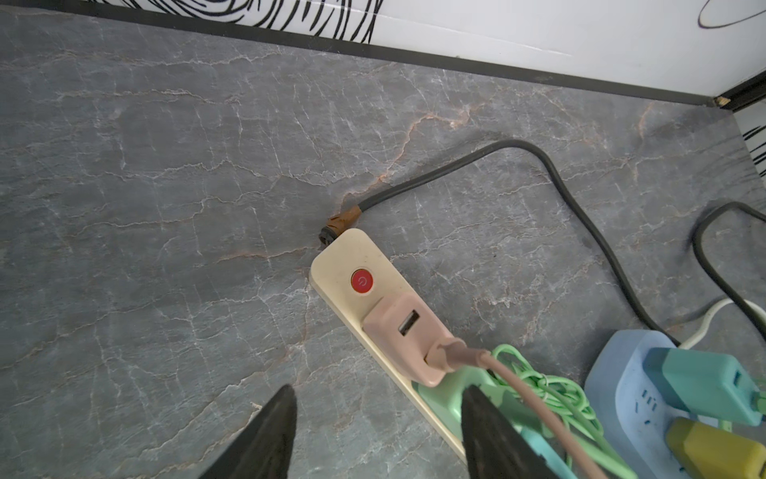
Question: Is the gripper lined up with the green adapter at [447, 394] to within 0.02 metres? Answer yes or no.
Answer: No

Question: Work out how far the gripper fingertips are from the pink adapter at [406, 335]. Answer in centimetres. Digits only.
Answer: 3.5

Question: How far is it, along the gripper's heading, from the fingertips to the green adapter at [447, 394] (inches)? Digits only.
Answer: 0.8

